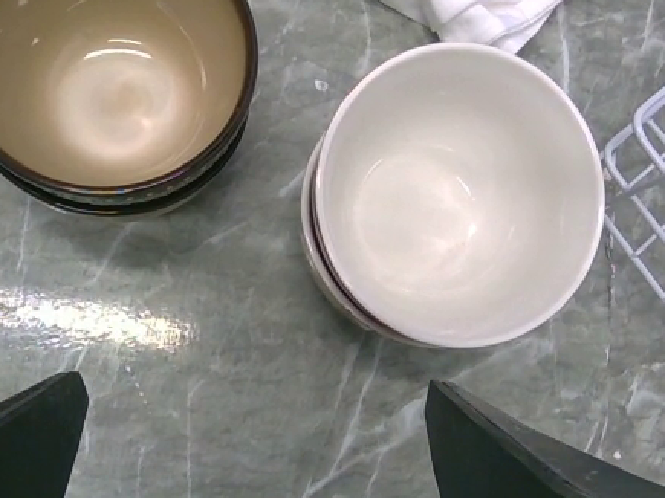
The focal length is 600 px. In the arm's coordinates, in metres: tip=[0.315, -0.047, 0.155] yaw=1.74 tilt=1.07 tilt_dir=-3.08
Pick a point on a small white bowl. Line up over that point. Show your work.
Small white bowl: pixel (460, 197)
Going straight down, the gripper lands at: (206, 408)
Error right in the picture ~ 0.111 m
Error up in the picture ~ 0.098 m
Picture right, in the arm's axes = (cos(yaw), sin(yaw)) = (cos(1.74), sin(1.74)) = (-0.168, 0.986)
Picture up, in the arm's axes = (-sin(yaw), cos(yaw)) = (-0.986, -0.168)
Move = error right * picture right + error up * picture up = 0.111 * (-0.168, 0.986) + 0.098 * (-0.986, -0.168) = (-0.115, 0.093) m
New position = tip + move = (0.315, -0.047) + (-0.115, 0.093) = (0.200, 0.046) m
Length of the move = sqrt((-0.115)**2 + 0.093**2) = 0.148 m
Lined up before moving (within 0.02 m)? 0.148 >= 0.02, so no
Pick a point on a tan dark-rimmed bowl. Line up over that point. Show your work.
Tan dark-rimmed bowl: pixel (98, 64)
Going straight down, the gripper lands at: (206, 408)
Error right in the picture ~ -0.056 m
Error up in the picture ~ 0.147 m
Picture right, in the arm's axes = (cos(yaw), sin(yaw)) = (cos(1.74), sin(1.74)) = (-0.168, 0.986)
Picture up, in the arm's axes = (-sin(yaw), cos(yaw)) = (-0.986, -0.168)
Move = error right * picture right + error up * picture up = -0.056 * (-0.168, 0.986) + 0.147 * (-0.986, -0.168) = (-0.136, -0.080) m
New position = tip + move = (0.315, -0.047) + (-0.136, -0.080) = (0.179, -0.127) m
Length of the move = sqrt((-0.136)**2 + (-0.080)**2) = 0.158 m
Lined up before moving (within 0.02 m)? 0.158 >= 0.02, so no
